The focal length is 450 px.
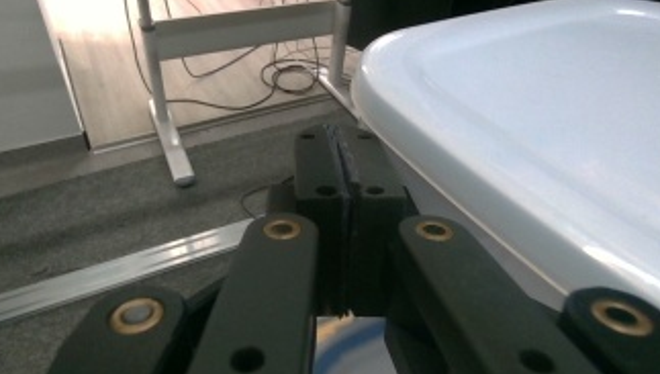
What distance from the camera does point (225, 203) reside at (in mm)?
1392

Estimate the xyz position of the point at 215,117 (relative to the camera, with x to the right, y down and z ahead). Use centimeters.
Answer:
(-45.7, -27.7, 173.3)

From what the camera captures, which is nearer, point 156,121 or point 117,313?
point 117,313

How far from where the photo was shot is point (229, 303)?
6.0 cm

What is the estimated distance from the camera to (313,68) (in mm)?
2064

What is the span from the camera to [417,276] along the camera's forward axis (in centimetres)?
7.0

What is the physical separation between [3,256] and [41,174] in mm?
331

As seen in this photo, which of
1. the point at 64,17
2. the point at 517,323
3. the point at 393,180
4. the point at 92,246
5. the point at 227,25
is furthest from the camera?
the point at 64,17

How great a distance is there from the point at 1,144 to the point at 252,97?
36.60 inches

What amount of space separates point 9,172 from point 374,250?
165.0 centimetres

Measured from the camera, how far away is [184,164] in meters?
1.459

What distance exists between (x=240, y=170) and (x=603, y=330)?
150.1 centimetres

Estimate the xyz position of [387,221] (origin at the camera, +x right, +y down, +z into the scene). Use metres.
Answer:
(0.011, 0.007, 0.086)

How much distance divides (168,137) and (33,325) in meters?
0.748

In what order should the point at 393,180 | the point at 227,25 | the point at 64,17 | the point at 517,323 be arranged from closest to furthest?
1. the point at 517,323
2. the point at 393,180
3. the point at 227,25
4. the point at 64,17

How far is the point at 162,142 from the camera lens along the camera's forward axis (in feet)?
5.059

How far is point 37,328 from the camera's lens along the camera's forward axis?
101.9 centimetres

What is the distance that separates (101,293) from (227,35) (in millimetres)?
962

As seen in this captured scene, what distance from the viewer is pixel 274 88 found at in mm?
1938

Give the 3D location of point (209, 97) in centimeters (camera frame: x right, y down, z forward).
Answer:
(-51.1, -38.0, 183.4)

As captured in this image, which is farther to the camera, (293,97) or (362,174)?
(293,97)

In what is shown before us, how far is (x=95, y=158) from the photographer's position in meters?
1.468

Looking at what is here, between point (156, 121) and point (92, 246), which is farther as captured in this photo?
point (156, 121)
